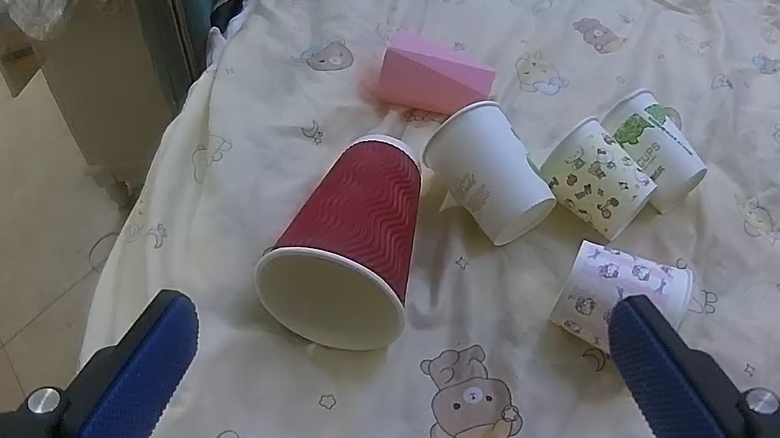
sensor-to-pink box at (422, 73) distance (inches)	16.4
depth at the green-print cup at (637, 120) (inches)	13.6
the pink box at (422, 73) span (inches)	3.8
